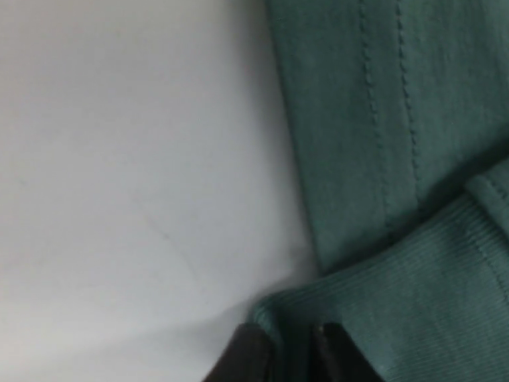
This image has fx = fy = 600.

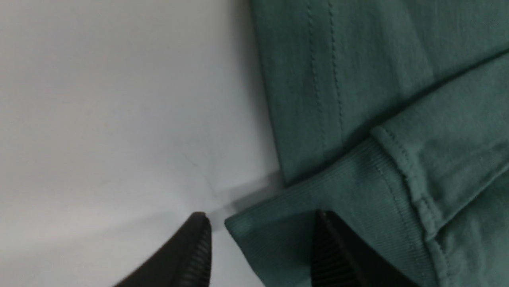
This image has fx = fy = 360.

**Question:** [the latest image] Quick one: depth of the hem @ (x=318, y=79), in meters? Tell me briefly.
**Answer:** The hem @ (x=318, y=79) lies at roughly 0.113 m from the camera.

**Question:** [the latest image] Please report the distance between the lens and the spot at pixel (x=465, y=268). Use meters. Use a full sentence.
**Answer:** As far as I can tell, the spot at pixel (x=465, y=268) is 0.121 m from the camera.

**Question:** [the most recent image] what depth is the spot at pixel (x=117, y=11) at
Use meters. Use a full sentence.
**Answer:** Relative to the camera, the spot at pixel (x=117, y=11) sits at a depth of 0.107 m.

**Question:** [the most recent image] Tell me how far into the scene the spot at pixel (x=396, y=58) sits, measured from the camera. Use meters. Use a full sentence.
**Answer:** The z-distance from the camera to the spot at pixel (x=396, y=58) is 0.112 m.

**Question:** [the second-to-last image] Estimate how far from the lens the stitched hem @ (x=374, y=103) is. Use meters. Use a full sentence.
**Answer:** The distance between the lens and the stitched hem @ (x=374, y=103) is 0.116 m.

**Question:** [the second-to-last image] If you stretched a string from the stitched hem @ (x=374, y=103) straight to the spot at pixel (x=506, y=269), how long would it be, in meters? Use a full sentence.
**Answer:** Measured point to point, the stitched hem @ (x=374, y=103) and the spot at pixel (x=506, y=269) are 0.043 m apart.

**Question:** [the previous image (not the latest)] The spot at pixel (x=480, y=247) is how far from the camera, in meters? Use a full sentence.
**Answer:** Looking through the camera, the spot at pixel (x=480, y=247) is about 0.119 m away.

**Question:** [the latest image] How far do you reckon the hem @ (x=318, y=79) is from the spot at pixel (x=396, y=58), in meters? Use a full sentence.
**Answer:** A string stretched from the hem @ (x=318, y=79) to the spot at pixel (x=396, y=58) would measure 0.025 m.

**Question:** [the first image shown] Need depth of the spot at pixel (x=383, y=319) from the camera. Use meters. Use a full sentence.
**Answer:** In camera coordinates, the spot at pixel (x=383, y=319) has a depth of 0.121 m.

